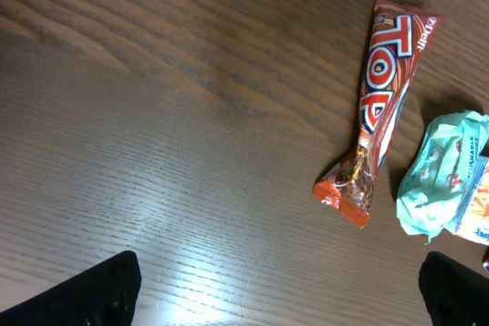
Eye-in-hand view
How long is the teal packet physically (inches)? -> ~4.5 in
